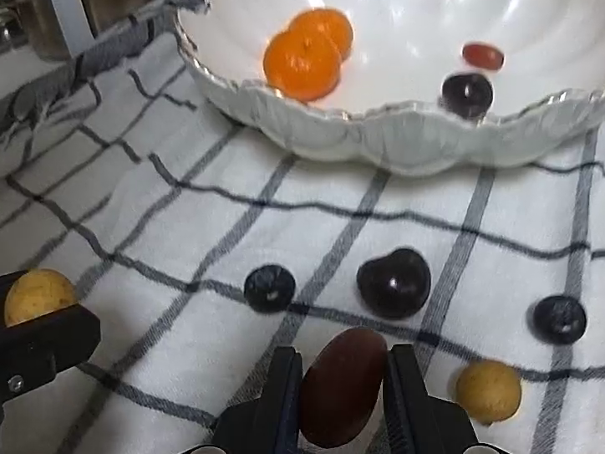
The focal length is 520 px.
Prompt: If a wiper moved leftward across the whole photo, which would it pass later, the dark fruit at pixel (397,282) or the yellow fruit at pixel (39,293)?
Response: the yellow fruit

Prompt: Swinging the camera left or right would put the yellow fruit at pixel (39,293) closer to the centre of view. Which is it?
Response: left

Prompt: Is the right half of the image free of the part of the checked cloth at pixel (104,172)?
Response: yes

